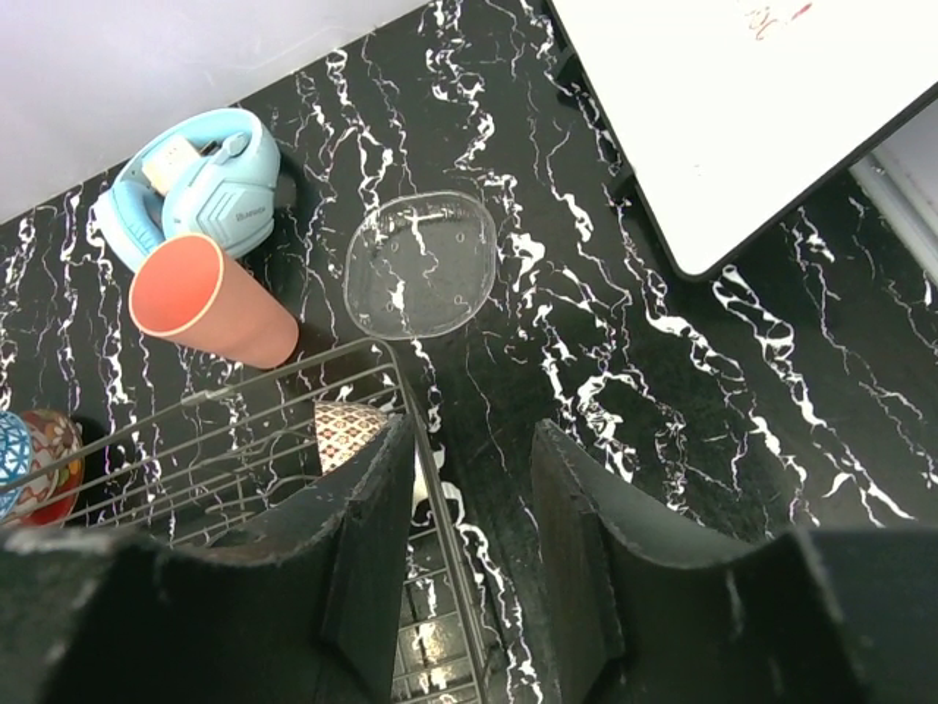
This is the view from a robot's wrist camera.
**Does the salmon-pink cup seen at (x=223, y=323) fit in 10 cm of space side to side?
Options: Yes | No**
Yes

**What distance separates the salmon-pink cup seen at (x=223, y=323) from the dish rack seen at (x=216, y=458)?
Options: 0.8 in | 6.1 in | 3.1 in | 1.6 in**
6.1 in

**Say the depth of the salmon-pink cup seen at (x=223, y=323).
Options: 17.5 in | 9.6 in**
17.5 in

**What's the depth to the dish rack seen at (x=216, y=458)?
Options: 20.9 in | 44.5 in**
20.9 in

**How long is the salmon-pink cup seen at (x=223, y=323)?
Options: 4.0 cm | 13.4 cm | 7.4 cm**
13.4 cm

